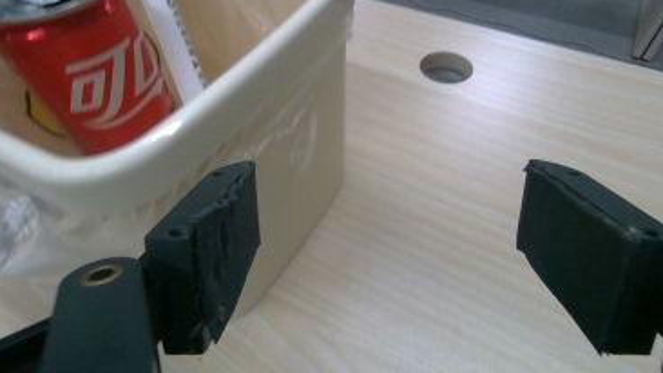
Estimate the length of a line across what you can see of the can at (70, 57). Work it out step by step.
Real span ≈ 5.1 cm
Opposite edges: (28, 82), (134, 20)
Apparent span = sqrt((134 - 28)^2 + (82 - 20)^2) = 123 px
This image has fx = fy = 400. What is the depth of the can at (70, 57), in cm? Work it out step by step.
Depth = focal length * real span / apparent span = 400 * 5.1 / 123 = 16.6 cm
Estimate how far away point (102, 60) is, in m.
0.170
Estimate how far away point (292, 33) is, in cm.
14.9
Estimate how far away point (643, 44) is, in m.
1.372
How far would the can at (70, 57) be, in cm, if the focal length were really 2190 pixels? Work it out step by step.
Depth = focal length * real span / apparent span = 2190 * 5.1 / 123 = 90.8 cm
